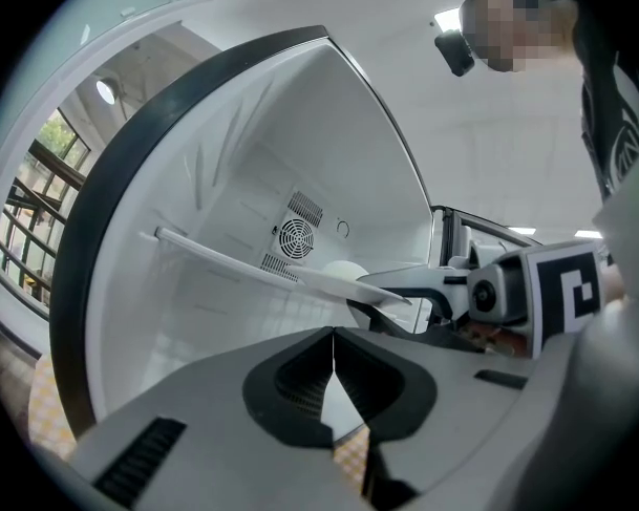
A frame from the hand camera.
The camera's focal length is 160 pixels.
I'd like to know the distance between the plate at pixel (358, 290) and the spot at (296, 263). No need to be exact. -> 210 millimeters
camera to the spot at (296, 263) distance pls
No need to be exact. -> 324 millimeters
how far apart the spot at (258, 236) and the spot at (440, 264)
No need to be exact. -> 351 millimeters
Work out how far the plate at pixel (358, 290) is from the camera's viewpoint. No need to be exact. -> 130 millimeters
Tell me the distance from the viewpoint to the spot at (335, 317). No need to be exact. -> 387 millimeters
